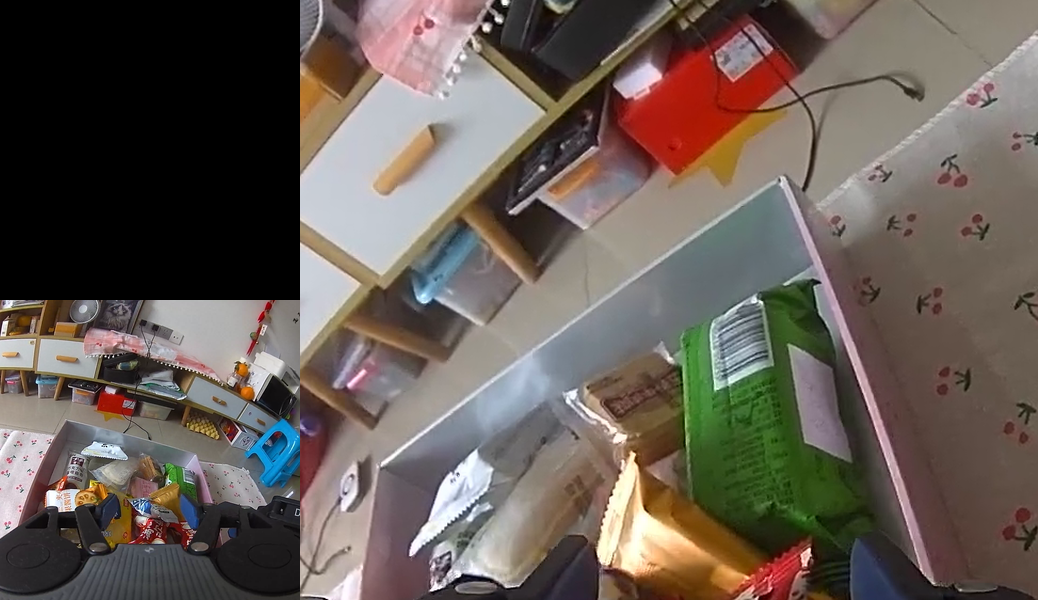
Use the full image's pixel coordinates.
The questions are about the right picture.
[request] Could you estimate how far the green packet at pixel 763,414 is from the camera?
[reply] About 22.8cm from the camera.
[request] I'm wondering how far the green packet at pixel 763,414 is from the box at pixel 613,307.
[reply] approx 10.8cm
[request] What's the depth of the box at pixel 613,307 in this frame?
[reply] The box at pixel 613,307 sits about 31.9cm away.
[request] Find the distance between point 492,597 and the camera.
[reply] The camera is 9.2cm from point 492,597.
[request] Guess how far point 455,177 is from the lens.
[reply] Approximately 103.7cm.
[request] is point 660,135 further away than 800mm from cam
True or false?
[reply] true
